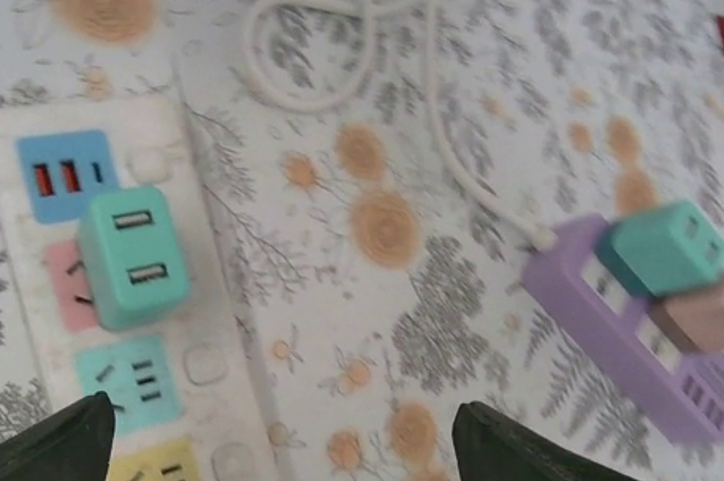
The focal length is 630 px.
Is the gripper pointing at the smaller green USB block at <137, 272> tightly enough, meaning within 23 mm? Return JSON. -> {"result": false}
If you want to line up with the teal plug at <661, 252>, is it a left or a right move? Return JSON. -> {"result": "right"}
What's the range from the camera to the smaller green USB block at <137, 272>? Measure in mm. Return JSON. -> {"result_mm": 200}
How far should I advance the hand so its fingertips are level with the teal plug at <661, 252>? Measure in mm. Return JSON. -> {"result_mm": 150}
